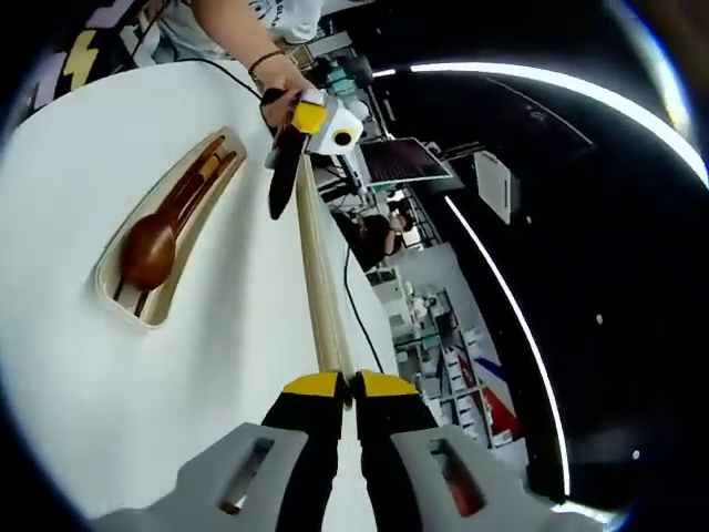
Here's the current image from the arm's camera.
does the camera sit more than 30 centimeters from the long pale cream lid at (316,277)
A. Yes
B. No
B.
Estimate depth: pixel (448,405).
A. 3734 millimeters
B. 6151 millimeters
A.
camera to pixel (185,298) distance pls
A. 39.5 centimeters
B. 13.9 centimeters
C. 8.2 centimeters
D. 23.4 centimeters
B.
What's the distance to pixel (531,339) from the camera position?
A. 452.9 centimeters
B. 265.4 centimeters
B.
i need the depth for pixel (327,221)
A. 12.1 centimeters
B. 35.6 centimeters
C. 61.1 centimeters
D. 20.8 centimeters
C.
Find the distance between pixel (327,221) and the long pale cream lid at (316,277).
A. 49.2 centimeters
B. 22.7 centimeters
A.
